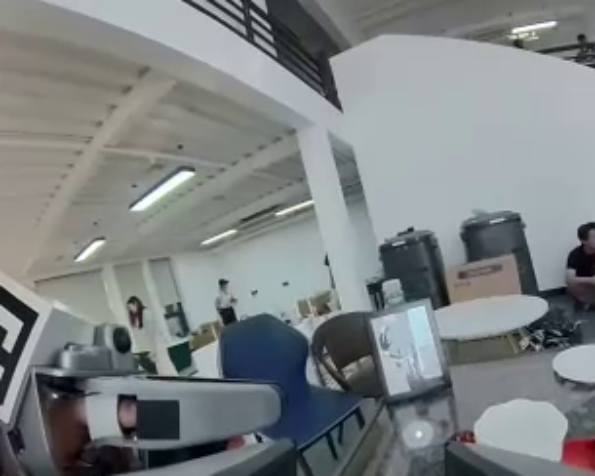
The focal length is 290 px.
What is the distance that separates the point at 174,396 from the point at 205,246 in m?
7.015

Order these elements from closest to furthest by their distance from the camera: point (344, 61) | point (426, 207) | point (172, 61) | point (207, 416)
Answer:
1. point (207, 416)
2. point (172, 61)
3. point (426, 207)
4. point (344, 61)

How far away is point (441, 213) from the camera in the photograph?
9.933ft

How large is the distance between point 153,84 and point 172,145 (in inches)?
45.99

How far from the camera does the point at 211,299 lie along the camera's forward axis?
6.624m

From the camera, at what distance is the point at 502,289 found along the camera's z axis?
6.506 ft

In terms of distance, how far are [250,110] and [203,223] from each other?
3529 mm

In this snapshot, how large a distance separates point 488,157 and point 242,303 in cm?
552.1

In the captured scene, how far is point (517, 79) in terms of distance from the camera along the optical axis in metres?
2.576

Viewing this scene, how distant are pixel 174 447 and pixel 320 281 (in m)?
5.583

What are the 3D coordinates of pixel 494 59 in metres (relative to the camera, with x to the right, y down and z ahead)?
(2.044, -2.149, 2.714)

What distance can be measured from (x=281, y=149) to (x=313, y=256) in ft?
8.163

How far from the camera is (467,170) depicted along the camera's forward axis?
9.452ft

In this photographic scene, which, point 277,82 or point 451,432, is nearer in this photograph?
point 451,432

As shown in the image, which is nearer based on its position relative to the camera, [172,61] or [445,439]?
[445,439]

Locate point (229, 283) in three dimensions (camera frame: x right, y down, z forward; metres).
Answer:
(-1.548, 0.992, 6.697)

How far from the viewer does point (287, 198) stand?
221.65 inches

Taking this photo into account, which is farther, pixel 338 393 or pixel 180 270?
pixel 180 270

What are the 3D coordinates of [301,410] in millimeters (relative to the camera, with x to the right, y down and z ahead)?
(-11, 706, 1095)

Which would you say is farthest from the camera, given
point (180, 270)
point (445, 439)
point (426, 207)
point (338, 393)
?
point (180, 270)

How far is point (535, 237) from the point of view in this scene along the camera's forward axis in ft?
8.031

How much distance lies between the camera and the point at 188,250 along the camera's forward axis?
6655 mm

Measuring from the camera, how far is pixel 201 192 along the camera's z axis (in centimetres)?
452.6
